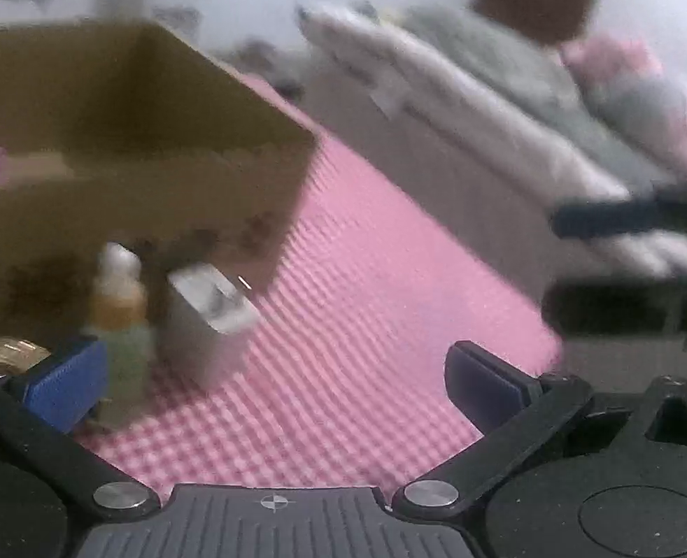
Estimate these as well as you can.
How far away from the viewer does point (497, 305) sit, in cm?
39.8 centimetres
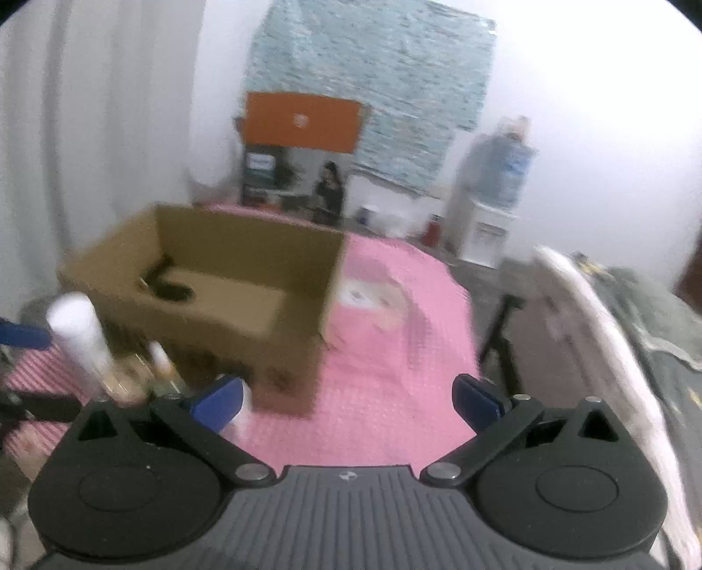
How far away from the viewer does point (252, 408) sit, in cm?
29.3 centimetres
